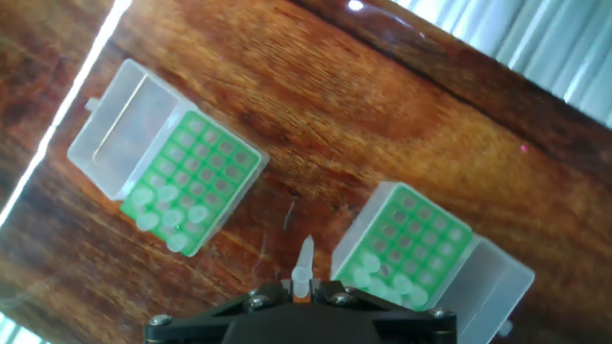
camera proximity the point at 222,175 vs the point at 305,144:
The point at 222,175.
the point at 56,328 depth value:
57 cm.
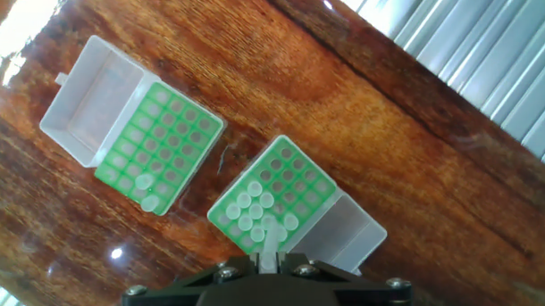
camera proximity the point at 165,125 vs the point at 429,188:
The point at 165,125.
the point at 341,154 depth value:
57 cm.
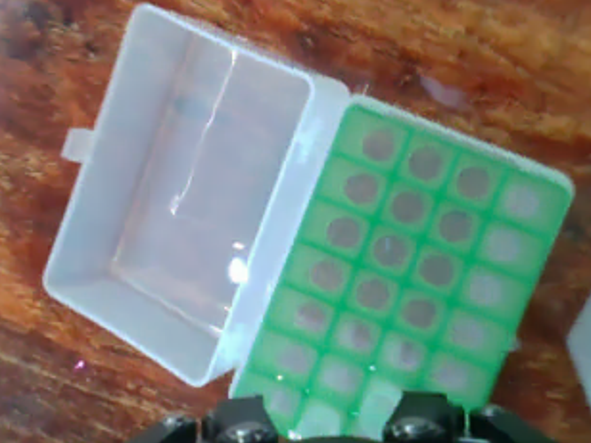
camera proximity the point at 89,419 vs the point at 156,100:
The point at 156,100.
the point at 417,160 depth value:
29 cm.
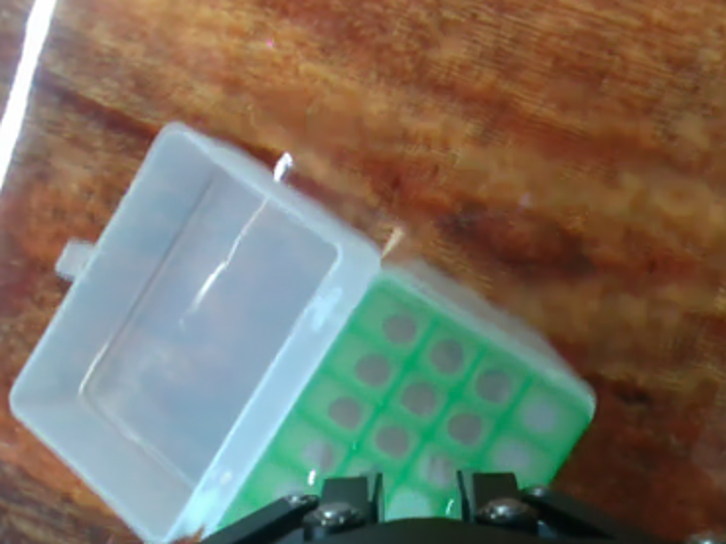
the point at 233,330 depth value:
40 cm.
